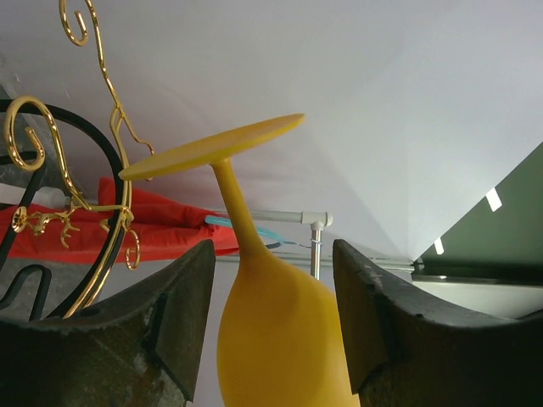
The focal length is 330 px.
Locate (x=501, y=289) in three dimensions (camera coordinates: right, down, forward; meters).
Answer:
(0.946, 0.364, 1.376)

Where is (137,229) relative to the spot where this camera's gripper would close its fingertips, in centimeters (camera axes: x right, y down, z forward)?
(-20.4, 2.0, 34.1)

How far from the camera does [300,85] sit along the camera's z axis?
20.44 inches

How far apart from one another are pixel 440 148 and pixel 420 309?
63.9cm

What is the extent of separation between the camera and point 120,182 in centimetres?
30.4

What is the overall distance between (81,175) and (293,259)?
24.10 inches

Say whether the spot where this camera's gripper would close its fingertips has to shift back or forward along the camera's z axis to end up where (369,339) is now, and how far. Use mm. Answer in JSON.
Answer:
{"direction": "back", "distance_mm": 60}

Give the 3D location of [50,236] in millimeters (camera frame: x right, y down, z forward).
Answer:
(-336, 49, 486)

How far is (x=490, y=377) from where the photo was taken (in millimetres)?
45

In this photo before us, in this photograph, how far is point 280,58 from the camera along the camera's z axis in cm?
48.4

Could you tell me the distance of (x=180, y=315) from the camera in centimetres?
9.6

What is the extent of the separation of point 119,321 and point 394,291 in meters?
0.066

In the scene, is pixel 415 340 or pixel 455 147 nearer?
pixel 415 340

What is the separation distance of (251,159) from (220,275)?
485 mm

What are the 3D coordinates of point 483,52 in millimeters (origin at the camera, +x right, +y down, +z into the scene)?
(298, -218, 472)

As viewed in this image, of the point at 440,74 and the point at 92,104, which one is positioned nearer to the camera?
the point at 440,74

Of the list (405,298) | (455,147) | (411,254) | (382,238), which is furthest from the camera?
(411,254)

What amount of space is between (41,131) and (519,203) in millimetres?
1330

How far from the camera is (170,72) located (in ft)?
1.637

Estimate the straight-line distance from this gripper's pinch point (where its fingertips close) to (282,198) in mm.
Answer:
616

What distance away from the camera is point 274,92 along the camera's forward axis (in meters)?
0.530

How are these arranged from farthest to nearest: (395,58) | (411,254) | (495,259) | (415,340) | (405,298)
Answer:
1. (495,259)
2. (411,254)
3. (395,58)
4. (405,298)
5. (415,340)

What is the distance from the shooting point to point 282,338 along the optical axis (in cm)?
13.7

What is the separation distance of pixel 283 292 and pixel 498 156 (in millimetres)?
676

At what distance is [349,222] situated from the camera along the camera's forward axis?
0.852 metres

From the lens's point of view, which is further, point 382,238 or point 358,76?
point 382,238

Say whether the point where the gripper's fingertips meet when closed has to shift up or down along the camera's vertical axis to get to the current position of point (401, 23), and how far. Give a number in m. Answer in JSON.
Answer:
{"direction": "up", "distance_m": 0.262}
